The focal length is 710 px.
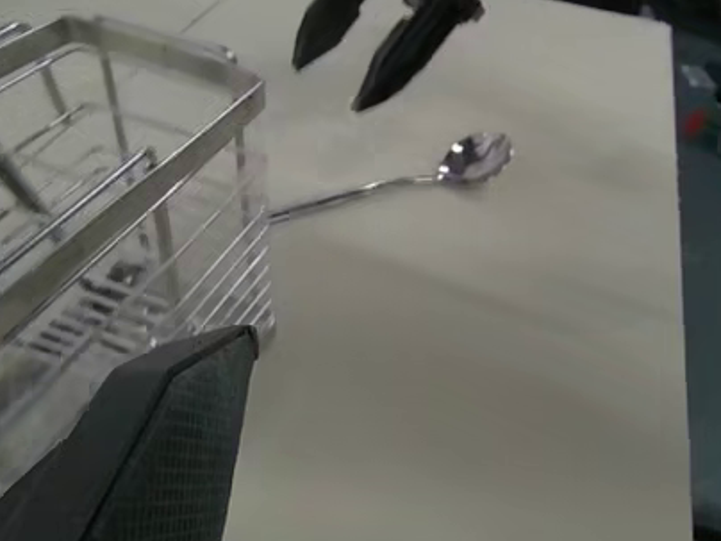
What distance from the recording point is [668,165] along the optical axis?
1.588ft

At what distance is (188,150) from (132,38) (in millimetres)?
71

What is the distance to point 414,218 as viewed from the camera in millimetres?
424

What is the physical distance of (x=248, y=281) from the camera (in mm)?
305

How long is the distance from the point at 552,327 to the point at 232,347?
0.964 ft

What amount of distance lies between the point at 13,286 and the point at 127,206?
42mm

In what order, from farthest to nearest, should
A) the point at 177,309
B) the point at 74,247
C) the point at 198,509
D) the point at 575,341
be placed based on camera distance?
the point at 575,341 > the point at 177,309 > the point at 74,247 > the point at 198,509

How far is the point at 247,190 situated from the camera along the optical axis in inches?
10.92

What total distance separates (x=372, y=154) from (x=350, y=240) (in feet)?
0.28

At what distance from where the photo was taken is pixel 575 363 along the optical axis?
348mm

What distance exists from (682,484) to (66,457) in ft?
0.98

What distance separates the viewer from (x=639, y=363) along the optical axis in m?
0.35

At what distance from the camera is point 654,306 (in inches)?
15.02

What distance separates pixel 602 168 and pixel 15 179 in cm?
36.0

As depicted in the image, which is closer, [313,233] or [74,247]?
[74,247]

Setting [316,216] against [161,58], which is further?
[316,216]

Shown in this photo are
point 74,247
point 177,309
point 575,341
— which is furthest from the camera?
point 575,341

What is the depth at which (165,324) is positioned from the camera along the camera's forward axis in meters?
0.26

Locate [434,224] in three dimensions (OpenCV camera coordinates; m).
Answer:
(0.045, -0.028, 0.421)

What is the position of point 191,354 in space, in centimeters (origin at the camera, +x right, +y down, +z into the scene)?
(-2.0, 1.0, 8.4)

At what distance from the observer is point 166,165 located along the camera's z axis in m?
0.21

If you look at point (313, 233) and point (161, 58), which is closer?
point (161, 58)

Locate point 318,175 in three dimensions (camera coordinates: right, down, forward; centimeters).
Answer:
(-2.5, -5.9, 45.0)
